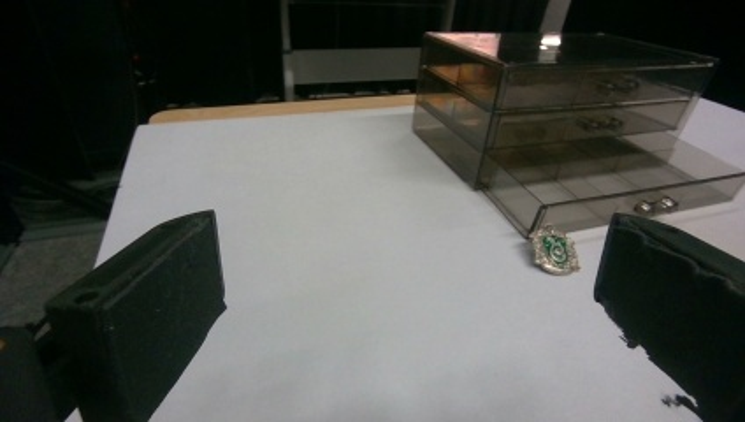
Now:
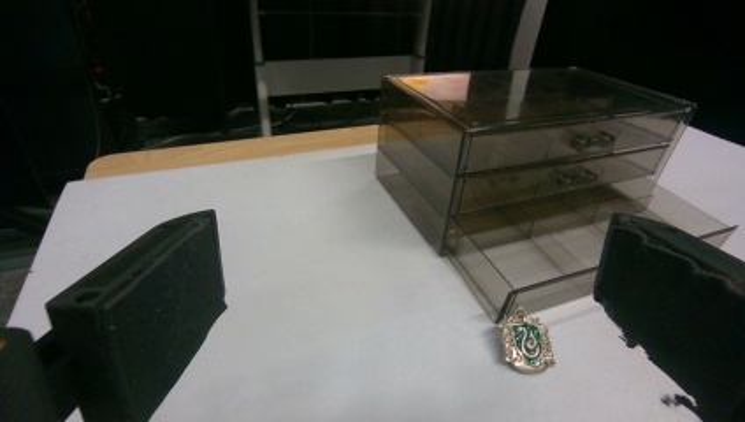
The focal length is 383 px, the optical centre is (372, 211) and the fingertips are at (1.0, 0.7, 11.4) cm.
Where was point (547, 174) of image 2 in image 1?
[574, 118]
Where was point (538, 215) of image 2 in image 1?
[565, 159]
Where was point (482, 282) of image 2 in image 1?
[514, 209]
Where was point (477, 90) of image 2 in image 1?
[509, 44]
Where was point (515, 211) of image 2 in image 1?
[543, 155]
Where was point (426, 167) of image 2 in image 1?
[463, 110]
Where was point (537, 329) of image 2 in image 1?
[564, 240]
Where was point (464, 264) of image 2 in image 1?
[497, 196]
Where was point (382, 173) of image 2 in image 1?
[419, 127]
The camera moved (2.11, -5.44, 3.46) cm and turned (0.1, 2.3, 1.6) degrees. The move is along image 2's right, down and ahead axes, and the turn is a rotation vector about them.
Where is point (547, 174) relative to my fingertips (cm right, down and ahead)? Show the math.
Match in image 1: (574, 118)
Lens distortion: small
Corrected for the turn = (574, 118) rotated by (-0.1, -2.3, -1.6) degrees = (552, 115)
Parallax in y = 115 - 174 = -59 px
Pixels from centre = 115 - 211 = -96 px
Depth = (focal length * move down - pixels from centre * move ahead) / parallax = (383 * (-5.44) - (-96) * 3.46) / (-59) = (-2083.52 - (-332.16)) / (-59) = -1751.36 / (-59) = 29.7 cm
Right of the camera = (x - centre x) * depth / focal length = (547 - 372) * 29.7 / 383 = 13.6 cm
Down from the camera = (y - centre y) * depth / focal length = (174 - 211) * 29.7 / 383 = -2.9 cm
Offset = (right, down, depth) - fingertips = (13.6, -2.9, 29.7) - (1.0, 0.7, 11.4) = (12.6, -3.6, 18.3) cm
Would closing now pinch that exact spot? no
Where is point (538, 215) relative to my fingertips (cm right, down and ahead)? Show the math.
Match in image 1: (565, 159)
Lens distortion: small
Corrected for the turn = (565, 159) rotated by (-0.1, -2.3, -1.6) degrees = (545, 156)
Parallax in y = 156 - 215 = -59 px
Pixels from centre = 156 - 211 = -55 px
Depth = (focal length * move down - pixels from centre * move ahead) / parallax = (383 * (-5.44) - (-55) * 3.46) / (-59) = (-2083.52 - (-190.3)) / (-59) = -1893.22 / (-59) = 32.1 cm
Right of the camera = (x - centre x) * depth / focal length = (538 - 372) * 32.1 / 383 = 13.9 cm
Down from the camera = (y - centre y) * depth / focal length = (215 - 211) * 32.1 / 383 = 0.3 cm
Offset = (right, down, depth) - fingertips = (13.9, 0.3, 32.1) - (1.0, 0.7, 11.4) = (12.9, -0.4, 20.7) cm
Would closing now pinch that exact spot? no
